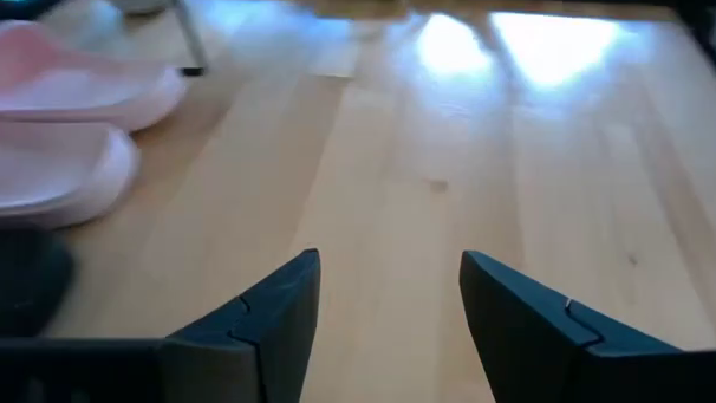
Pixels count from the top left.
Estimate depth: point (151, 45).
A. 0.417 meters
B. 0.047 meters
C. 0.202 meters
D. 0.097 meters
A.
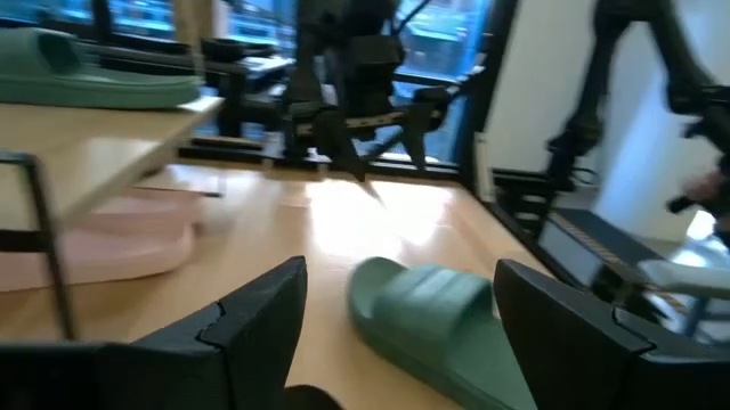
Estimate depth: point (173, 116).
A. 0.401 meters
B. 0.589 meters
A.
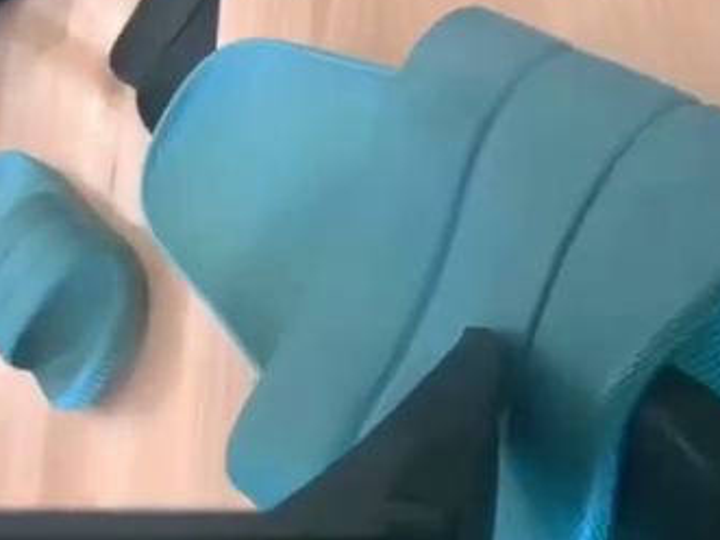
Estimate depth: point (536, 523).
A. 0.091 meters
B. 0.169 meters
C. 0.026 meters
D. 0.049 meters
A.
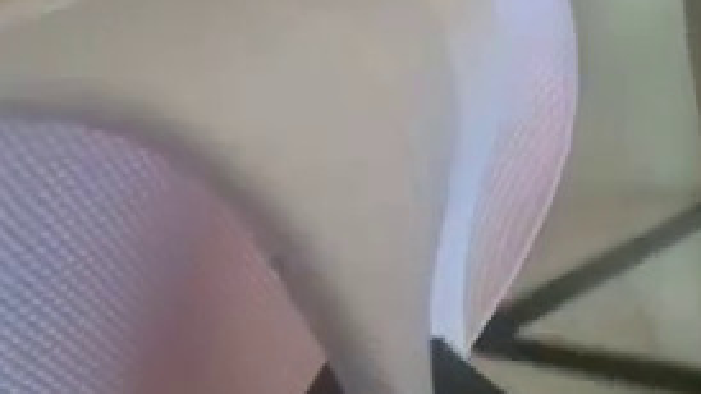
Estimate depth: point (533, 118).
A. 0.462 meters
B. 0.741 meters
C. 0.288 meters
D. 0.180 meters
D.
